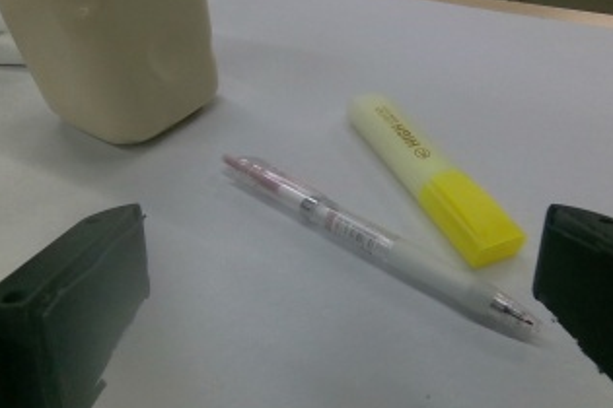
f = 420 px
Is the 1 cm opening of the gripper too small for the yellow highlighter at (485, 236)?

Yep

Which way must the yellow highlighter at (485, 236) move to be centred horizontally in the photo, right or left?

left

Which way, right or left, should the pen at (442, 282) be shifted to be centred horizontally in the image?

left

